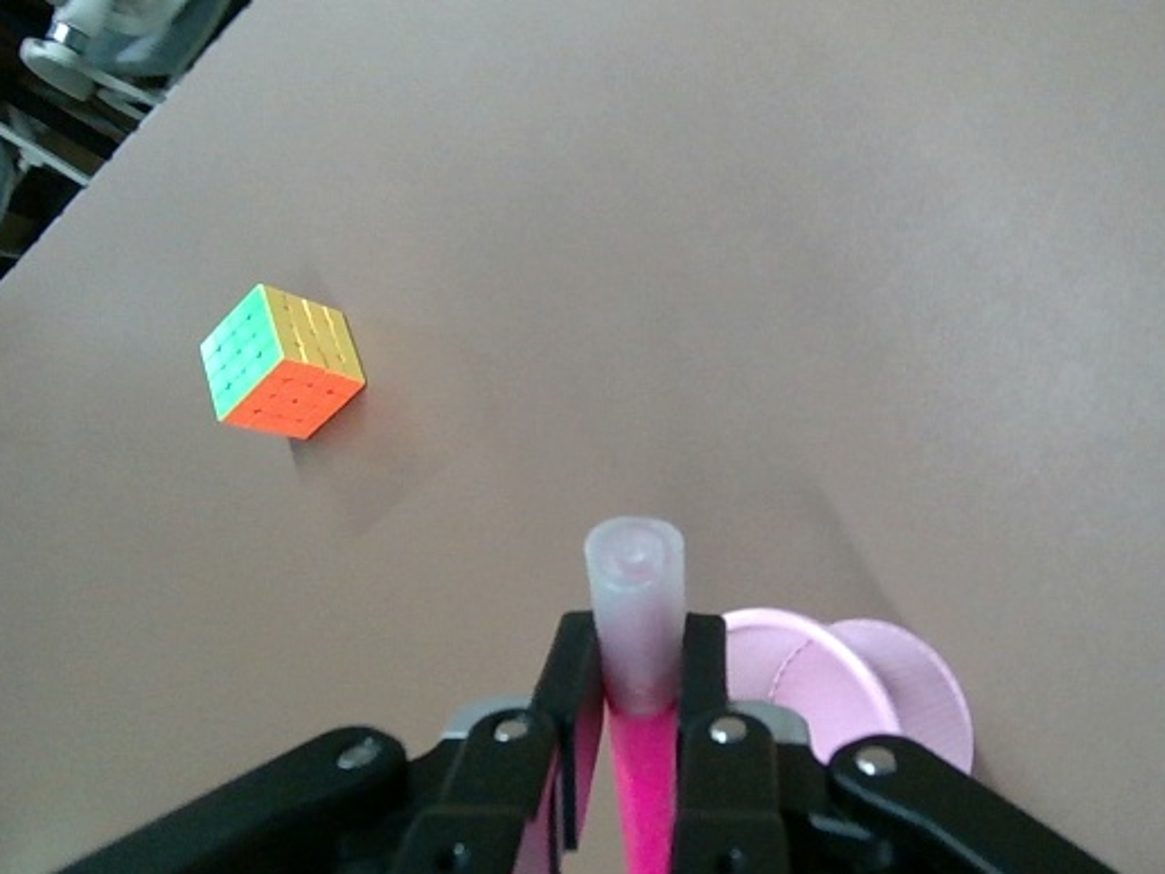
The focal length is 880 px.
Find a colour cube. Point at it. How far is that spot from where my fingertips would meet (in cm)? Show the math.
Where the fingertips would meet: pixel (640, 702), depth: about 16.4 cm
Colour cube: pixel (280, 361), depth: about 47.8 cm
Forward = object depth - fingertip depth = 47.8 - 16.4 = 31.4 cm
Right of the fingertips: about -21.8 cm
Down from the fingertips: about -6.8 cm
Straight-line distance = sqrt(forward^2 + right^2 + down^2) = sqrt(31.4^2 + (-21.8)^2 + (-6.8)^2) = 38.8 cm
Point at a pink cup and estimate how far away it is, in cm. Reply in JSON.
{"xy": [859, 658], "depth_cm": 25.4}
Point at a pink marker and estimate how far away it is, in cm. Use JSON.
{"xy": [638, 780], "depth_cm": 16.2}
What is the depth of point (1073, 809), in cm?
29.7
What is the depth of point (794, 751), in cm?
12.3
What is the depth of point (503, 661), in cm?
42.9
